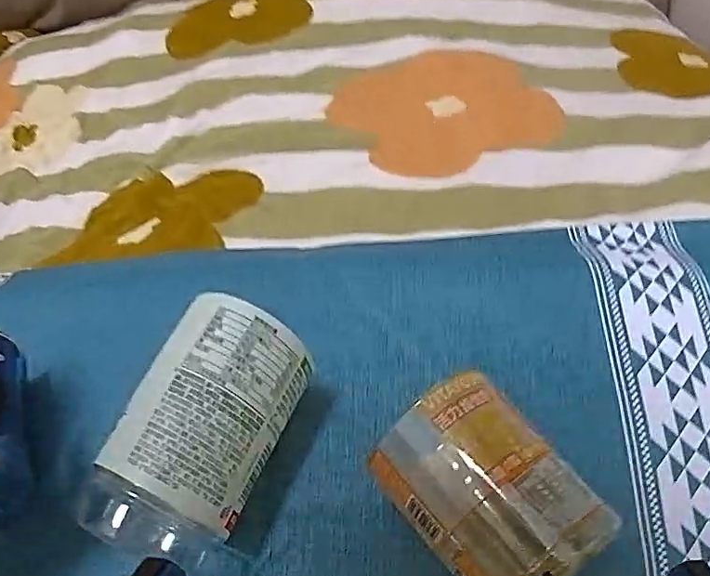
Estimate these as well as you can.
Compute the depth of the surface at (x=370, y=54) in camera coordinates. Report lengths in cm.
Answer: 80.0 centimeters
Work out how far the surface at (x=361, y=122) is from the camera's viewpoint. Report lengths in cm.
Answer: 70.5 centimeters
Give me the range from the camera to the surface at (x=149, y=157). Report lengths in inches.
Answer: 28.9 inches
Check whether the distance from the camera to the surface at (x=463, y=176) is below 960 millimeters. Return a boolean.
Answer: true
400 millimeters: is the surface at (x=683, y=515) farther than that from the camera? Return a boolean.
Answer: false
